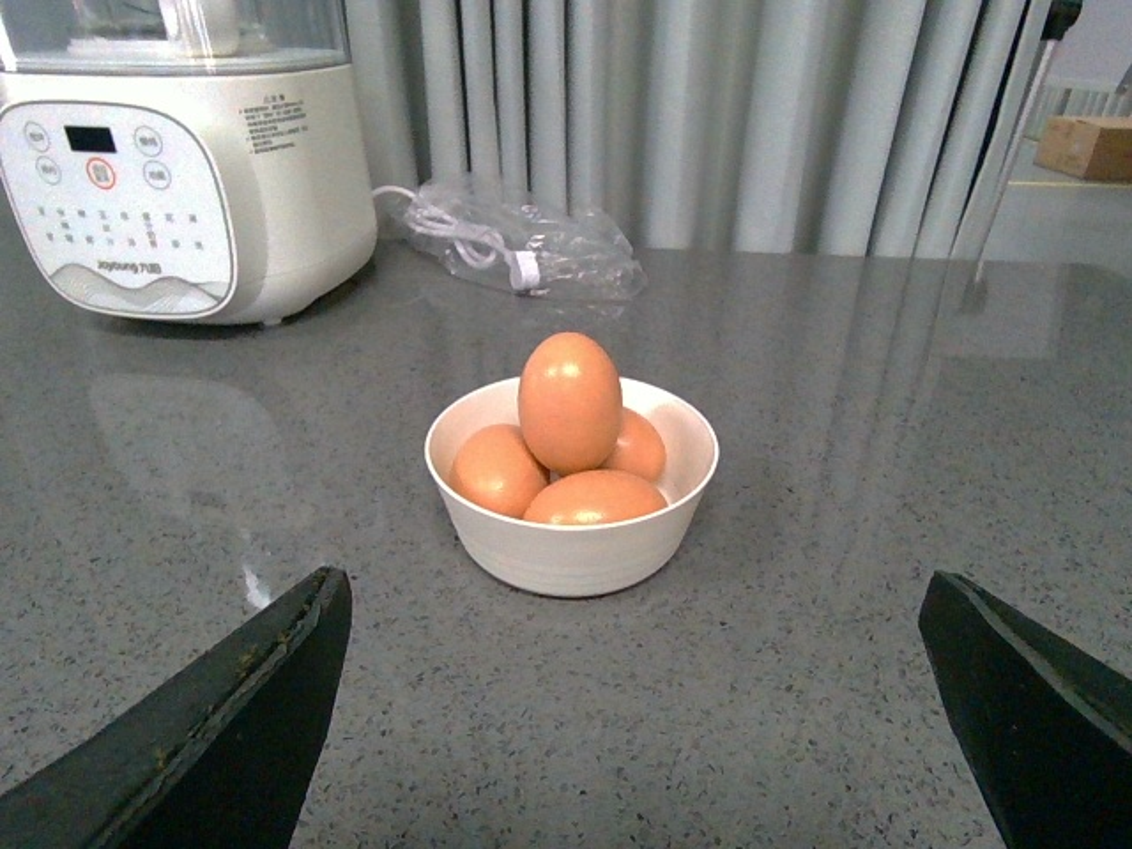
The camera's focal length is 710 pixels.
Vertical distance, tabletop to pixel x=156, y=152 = 126 millimetres.
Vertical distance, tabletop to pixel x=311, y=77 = 161 millimetres.
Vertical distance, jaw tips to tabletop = 127 millimetres.
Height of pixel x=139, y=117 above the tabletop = 145 millimetres.
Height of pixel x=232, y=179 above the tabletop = 110 millimetres.
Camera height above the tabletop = 198 millimetres.
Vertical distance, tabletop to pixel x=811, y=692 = 0 millimetres.
